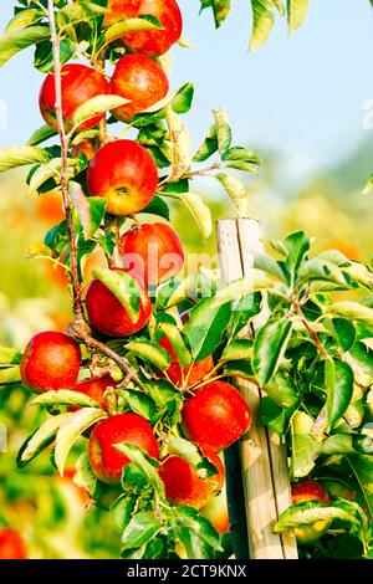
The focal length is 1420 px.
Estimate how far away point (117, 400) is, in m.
1.443
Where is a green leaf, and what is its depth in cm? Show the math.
Pixel: (311, 516)
Edge pixels: (279, 518), (352, 515)
Apparent span = √((352 − 279)² + (518 − 515)²) = 73 px
Physical span ≈ 7.5 cm
Distance = focal length × physical span ÷ apparent span = 1420 × 7.5 ÷ 73 = 145.9 cm
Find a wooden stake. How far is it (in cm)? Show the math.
Pixel: (257, 438)
Edge pixels: (233, 219), (272, 557)
Apparent span = √((272 − 233)² + (557 − 219)²) = 340 px
Physical span ≈ 35.9 cm
Distance = focal length × physical span ÷ apparent span = 1420 × 35.9 ÷ 340 = 149.9 cm
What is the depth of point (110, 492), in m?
1.452
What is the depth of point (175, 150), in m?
1.534
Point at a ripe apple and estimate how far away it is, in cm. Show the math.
Pixel: (123, 177)
Edge pixels: (111, 142), (134, 213)
Apparent span = √((134 − 111)² + (213 − 142)²) = 75 px
Physical span ≈ 7.7 cm
Distance = focal length × physical span ÷ apparent span = 1420 × 7.7 ÷ 75 = 145.8 cm
